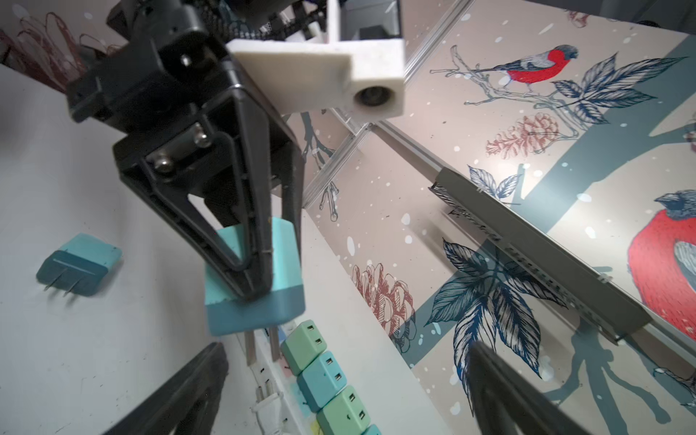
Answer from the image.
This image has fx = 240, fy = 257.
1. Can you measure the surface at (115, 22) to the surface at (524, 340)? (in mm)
My estimate is 756 mm.
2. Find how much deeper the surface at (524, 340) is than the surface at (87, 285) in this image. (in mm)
Roughly 312 mm.
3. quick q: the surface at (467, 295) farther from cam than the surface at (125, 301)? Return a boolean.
True
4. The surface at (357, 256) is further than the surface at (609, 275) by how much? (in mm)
Looks like 314 mm.
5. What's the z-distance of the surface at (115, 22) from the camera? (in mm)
Somewhere near 144 mm.
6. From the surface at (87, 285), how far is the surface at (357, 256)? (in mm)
My estimate is 650 mm.
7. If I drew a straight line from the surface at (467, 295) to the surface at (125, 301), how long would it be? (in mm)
I'd say 659 mm.
